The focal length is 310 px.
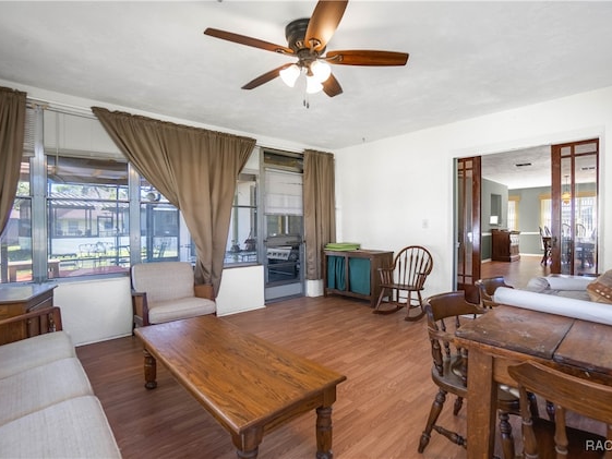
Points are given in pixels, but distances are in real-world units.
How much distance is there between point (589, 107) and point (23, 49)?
5.09 metres

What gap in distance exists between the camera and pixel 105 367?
2.70 metres

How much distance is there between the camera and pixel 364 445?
1.69 m

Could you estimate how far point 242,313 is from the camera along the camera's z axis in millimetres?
4306

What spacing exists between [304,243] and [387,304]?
5.35 ft

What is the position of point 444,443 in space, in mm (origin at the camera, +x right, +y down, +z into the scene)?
(774, 1192, 1701)

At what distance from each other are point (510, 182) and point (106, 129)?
415 inches

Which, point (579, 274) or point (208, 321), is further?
point (579, 274)

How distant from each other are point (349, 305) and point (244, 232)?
1892 mm

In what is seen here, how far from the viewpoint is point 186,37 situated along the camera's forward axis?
2.26m

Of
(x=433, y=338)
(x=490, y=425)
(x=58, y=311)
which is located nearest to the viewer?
(x=490, y=425)

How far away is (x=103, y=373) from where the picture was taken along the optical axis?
8.53 feet

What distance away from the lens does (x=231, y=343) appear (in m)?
2.05

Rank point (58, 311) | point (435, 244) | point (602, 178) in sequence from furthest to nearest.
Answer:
point (435, 244) → point (602, 178) → point (58, 311)

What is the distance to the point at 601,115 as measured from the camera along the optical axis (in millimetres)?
3012

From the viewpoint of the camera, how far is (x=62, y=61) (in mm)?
2603

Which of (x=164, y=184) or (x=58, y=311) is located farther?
(x=164, y=184)

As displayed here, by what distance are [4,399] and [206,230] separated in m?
2.62

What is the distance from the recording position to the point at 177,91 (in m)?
3.14

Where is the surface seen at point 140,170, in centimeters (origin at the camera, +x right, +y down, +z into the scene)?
(-184, -66, 353)

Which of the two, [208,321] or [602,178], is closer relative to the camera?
[208,321]

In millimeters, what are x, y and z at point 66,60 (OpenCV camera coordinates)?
(-1934, -1366, 2581)

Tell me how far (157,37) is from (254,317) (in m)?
3.14
